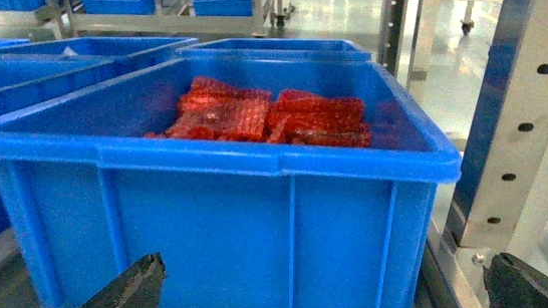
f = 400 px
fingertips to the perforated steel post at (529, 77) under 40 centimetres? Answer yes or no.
yes
